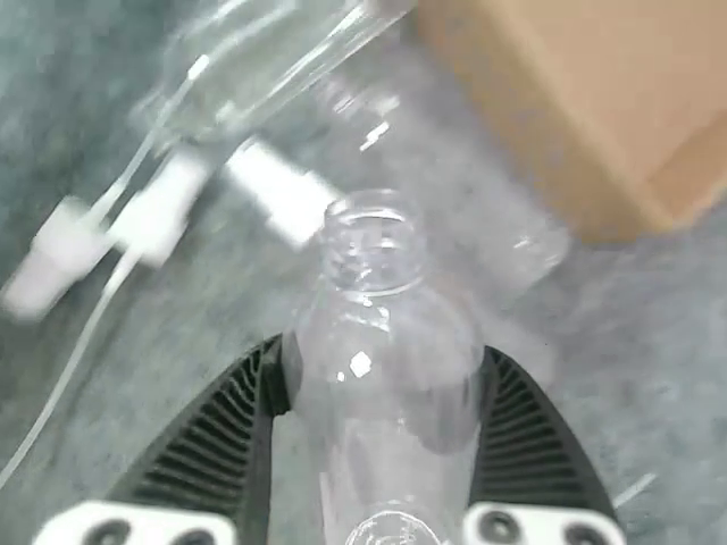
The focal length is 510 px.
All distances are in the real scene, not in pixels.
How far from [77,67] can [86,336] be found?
115mm

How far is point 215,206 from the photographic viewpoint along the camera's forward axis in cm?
21.8

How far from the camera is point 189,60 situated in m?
0.227

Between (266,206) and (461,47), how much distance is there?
104mm

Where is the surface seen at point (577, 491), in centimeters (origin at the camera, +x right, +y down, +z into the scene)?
(3.4, 3.6, 8.5)

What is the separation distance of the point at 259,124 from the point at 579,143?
0.427 feet

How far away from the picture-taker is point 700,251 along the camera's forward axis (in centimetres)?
24.6

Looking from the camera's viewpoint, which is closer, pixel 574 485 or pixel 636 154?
pixel 574 485

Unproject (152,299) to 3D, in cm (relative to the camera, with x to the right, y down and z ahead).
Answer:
(-9.3, 1.1, 21.5)

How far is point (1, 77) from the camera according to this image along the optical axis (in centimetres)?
21.6

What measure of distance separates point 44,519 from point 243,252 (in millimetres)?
136

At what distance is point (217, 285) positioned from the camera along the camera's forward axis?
219mm

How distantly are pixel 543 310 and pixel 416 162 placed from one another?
0.294 feet

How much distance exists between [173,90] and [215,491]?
19.2 centimetres

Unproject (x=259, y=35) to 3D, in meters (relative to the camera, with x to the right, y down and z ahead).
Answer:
(-0.050, -0.104, 0.225)

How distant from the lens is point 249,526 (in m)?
0.085

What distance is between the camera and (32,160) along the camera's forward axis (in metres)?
0.216

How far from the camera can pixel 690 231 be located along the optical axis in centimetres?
24.5

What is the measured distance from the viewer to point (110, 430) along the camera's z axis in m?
0.213

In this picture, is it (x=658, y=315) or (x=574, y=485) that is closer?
(x=574, y=485)

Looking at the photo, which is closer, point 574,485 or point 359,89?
point 574,485
